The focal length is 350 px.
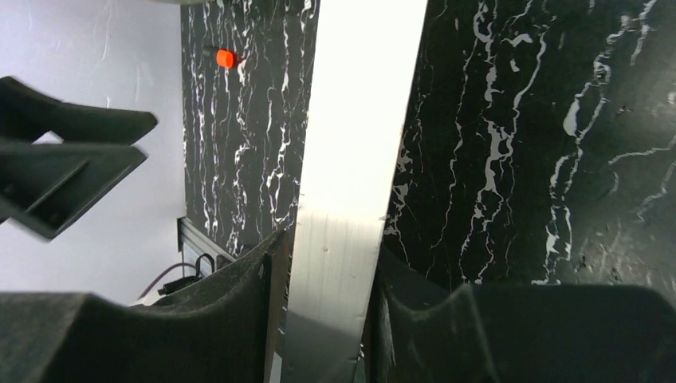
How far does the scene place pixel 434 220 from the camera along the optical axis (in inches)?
14.30

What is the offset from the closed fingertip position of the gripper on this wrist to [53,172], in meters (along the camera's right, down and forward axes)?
(-0.182, -0.032, 0.077)

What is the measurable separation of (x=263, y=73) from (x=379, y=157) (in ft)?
1.640

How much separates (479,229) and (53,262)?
2.729 ft

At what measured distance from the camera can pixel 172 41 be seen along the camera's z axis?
29.49 inches

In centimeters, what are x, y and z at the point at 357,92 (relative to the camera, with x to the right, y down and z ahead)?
(0.5, -2.7, 9.2)

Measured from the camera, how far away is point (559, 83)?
10.57 inches

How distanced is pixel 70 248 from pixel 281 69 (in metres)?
0.611

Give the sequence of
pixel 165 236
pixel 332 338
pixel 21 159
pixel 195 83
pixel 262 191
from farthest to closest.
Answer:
pixel 165 236
pixel 195 83
pixel 262 191
pixel 21 159
pixel 332 338

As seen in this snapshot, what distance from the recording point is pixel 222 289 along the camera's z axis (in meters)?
0.081

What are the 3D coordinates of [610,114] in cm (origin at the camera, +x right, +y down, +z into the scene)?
(19.7, -5.9, 24.8)

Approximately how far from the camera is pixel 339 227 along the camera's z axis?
103 millimetres

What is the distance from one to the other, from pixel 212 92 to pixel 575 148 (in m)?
0.612

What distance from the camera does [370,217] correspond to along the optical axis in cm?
10.0

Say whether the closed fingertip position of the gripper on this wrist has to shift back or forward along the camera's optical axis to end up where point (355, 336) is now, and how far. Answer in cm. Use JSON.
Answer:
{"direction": "back", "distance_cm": 4.1}

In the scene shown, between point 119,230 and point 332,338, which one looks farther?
point 119,230

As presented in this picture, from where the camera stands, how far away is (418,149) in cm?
36.5

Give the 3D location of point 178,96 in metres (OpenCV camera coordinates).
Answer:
(-0.368, -0.225, 0.787)

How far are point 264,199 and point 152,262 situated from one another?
468 millimetres

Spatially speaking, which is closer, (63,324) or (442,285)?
(63,324)

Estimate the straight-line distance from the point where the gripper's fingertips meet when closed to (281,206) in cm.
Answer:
41.9

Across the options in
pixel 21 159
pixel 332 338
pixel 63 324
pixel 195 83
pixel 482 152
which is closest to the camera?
pixel 63 324

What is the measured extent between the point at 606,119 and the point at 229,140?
56.8cm

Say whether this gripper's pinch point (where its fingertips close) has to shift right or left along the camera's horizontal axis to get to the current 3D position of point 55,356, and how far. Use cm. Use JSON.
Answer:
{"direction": "left", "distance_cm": 1.8}

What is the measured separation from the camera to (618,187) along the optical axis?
0.251 meters

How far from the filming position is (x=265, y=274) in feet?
0.343
